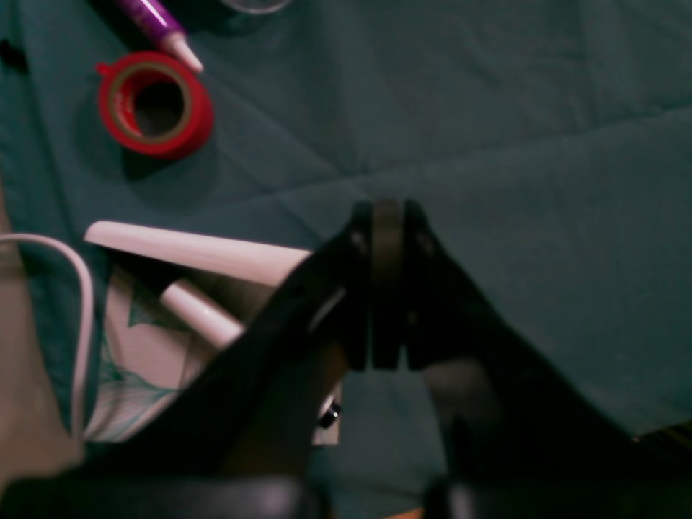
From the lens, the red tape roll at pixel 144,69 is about 182 millimetres away.
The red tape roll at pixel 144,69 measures 50 millimetres across.
